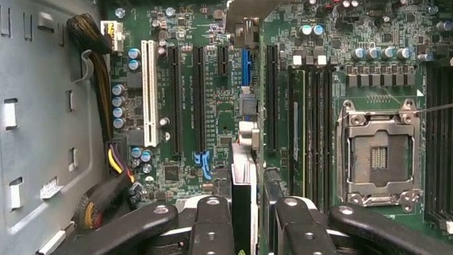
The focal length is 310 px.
A grasp on the CPU socket at (379, 159) requires a jaw opening of about 74 millimeters.
Looking through the camera, the CPU socket at (379, 159) is about 274 millimeters away.
